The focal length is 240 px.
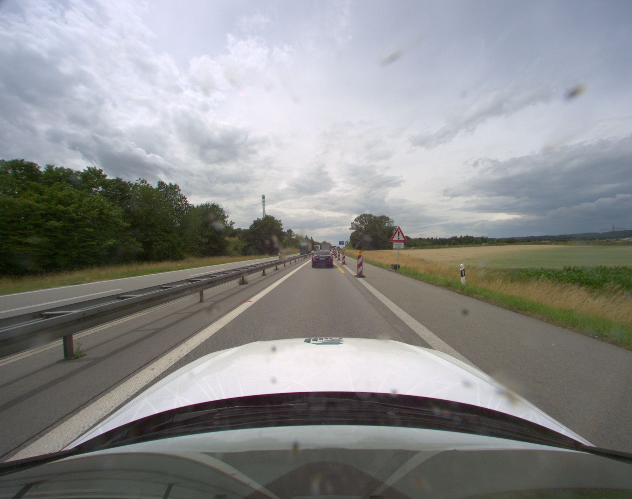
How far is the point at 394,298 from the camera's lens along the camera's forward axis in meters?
7.19

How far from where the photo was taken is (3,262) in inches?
918

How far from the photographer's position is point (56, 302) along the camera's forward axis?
869 cm

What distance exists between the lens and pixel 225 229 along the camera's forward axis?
6389 centimetres

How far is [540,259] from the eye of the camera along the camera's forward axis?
125 feet

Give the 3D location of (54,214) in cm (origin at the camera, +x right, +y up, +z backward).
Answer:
(-3172, 402, -2825)

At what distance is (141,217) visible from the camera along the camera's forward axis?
136ft

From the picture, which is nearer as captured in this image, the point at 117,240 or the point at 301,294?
the point at 301,294

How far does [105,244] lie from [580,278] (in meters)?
48.8

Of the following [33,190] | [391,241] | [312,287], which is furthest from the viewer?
[33,190]

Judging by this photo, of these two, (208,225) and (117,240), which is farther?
(208,225)

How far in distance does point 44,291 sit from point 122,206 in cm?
3681

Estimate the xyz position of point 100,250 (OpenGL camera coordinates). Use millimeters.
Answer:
(-28701, -248, -30862)

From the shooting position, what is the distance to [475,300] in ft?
22.5

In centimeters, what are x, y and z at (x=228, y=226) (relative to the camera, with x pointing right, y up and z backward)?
(-2660, 624, -6833)

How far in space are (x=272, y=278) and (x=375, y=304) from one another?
766cm

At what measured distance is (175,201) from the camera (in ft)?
161

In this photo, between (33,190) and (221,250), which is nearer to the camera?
(33,190)

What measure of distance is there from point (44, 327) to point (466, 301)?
8488 mm

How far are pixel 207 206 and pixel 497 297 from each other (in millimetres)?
69824

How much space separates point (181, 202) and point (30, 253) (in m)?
24.8

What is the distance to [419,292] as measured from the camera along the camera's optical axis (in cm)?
808

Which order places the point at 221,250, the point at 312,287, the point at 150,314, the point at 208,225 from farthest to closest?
the point at 221,250 > the point at 208,225 > the point at 312,287 > the point at 150,314
